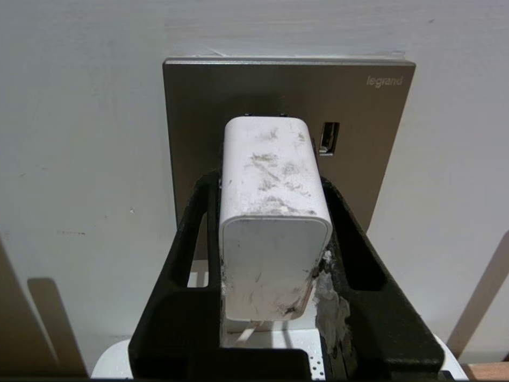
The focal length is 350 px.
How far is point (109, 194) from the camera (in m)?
0.151
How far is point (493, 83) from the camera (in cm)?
13.2
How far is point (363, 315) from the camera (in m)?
0.074
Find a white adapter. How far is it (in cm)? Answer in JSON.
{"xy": [271, 214], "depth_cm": 9.0}
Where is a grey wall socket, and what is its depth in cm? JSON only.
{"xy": [372, 124], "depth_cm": 13.0}
